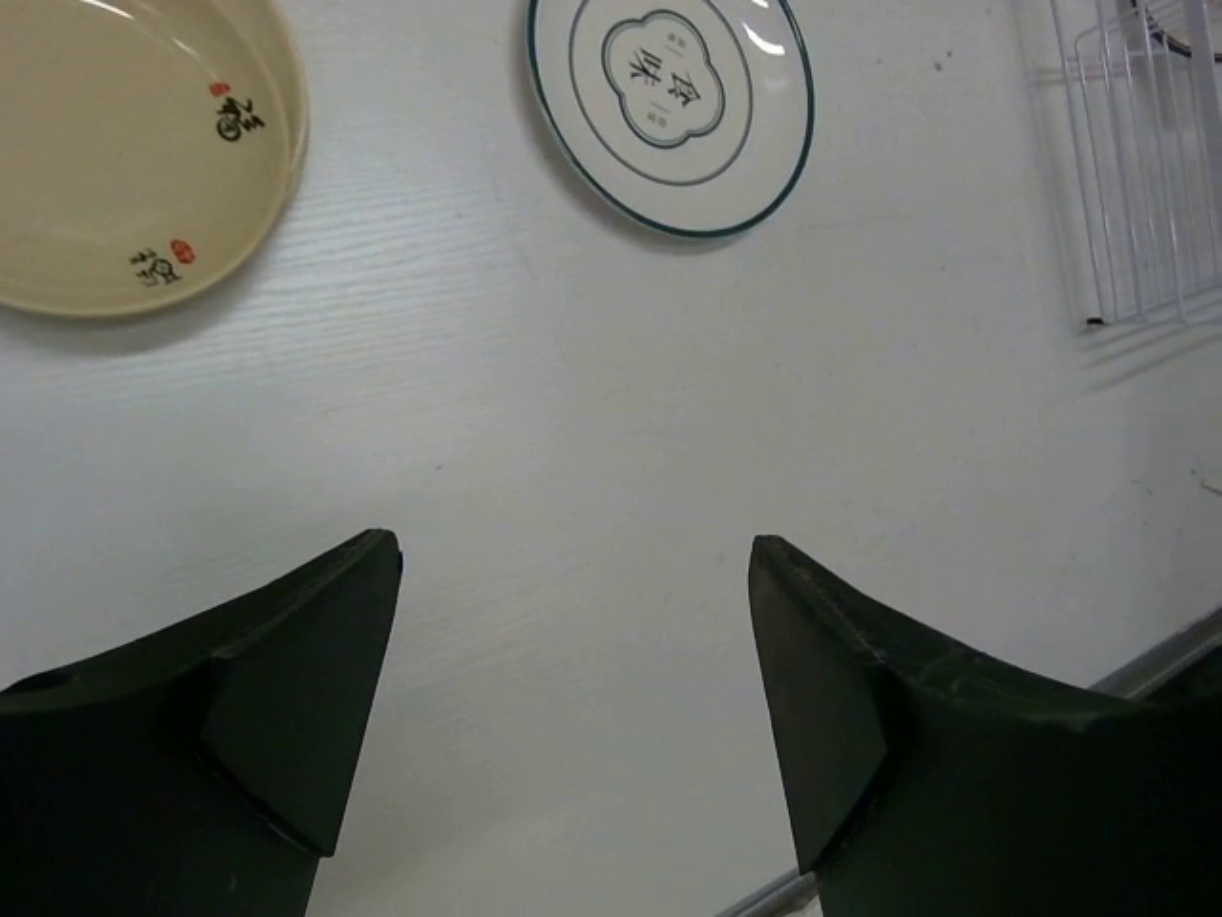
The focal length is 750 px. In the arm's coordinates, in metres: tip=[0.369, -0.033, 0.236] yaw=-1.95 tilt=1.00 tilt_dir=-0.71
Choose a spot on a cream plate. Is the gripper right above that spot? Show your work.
Cream plate: pixel (134, 153)
Spot straight below the gripper: (373, 517)
Error right in the image ≈ -0.099 m
Error up in the image ≈ 0.148 m
Image right, in the arm's axes = (cos(yaw), sin(yaw)) = (cos(-1.95), sin(-1.95)) = (-0.370, -0.929)
Image up, in the arm's axes = (-sin(yaw), cos(yaw)) = (0.929, -0.370)
Move = error right × image right + error up × image up = -0.099 × (-0.370, -0.929) + 0.148 × (0.929, -0.370) = (0.174, 0.037) m
Target = tip + move = (0.369, -0.033) + (0.174, 0.037) = (0.543, 0.004) m
Distance to move = √(0.174² + 0.037²) = 0.178 m
Lined up (within 0.02 m)? 0.178 ≥ 0.02, so no
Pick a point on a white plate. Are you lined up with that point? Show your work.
White plate: pixel (671, 106)
Spot straight below the gripper: (373, 517)
Error right in the image ≈ 0.155 m
Error up in the image ≈ 0.224 m
Image right, in the arm's axes = (cos(yaw), sin(yaw)) = (cos(-1.95), sin(-1.95)) = (-0.370, -0.929)
Image up, in the arm's axes = (-sin(yaw), cos(yaw)) = (0.929, -0.370)
Move = error right × image right + error up × image up = 0.155 × (-0.370, -0.929) + 0.224 × (0.929, -0.370) = (0.151, -0.227) m
Target = tip + move = (0.369, -0.033) + (0.151, -0.227) = (0.520, -0.260) m
Distance to move = √(0.151² + (-0.227)²) = 0.273 m
Lined up (within 0.02 m)? 0.273 ≥ 0.02, so no
